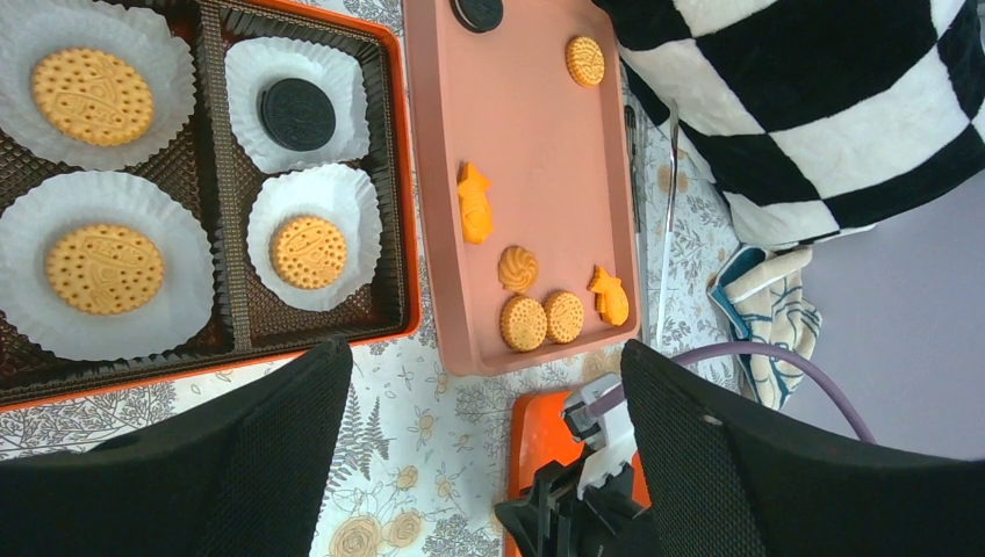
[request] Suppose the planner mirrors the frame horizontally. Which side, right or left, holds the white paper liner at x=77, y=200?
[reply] right
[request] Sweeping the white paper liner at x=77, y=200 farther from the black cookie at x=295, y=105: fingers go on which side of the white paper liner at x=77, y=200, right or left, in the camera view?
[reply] right
